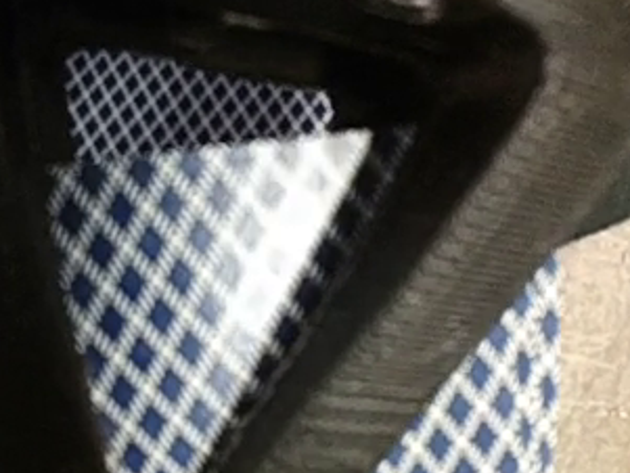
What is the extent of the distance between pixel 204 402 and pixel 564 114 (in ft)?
0.112

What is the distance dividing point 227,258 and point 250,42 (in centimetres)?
2.8

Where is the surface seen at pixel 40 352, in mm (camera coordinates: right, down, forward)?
(-19, 8, 46)

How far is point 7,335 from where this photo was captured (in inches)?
1.76

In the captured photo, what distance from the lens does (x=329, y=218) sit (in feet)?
0.178

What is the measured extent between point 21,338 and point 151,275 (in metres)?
0.011

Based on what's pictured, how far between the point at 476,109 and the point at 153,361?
3.0 centimetres

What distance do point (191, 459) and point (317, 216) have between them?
0.022m

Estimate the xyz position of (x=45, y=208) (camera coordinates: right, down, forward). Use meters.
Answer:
(-0.019, -0.002, 0.046)

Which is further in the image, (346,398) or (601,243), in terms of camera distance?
(601,243)

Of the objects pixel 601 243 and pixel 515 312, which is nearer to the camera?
pixel 515 312

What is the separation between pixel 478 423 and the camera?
0.059 meters

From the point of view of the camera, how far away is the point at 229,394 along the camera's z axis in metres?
0.054

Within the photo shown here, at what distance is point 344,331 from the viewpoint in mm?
51

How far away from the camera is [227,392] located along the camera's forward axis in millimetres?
54

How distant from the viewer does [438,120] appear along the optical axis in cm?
5.2

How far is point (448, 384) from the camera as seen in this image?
0.178 feet

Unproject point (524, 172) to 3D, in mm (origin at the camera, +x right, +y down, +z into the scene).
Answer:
(14, -4, 47)

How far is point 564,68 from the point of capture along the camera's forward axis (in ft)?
0.143
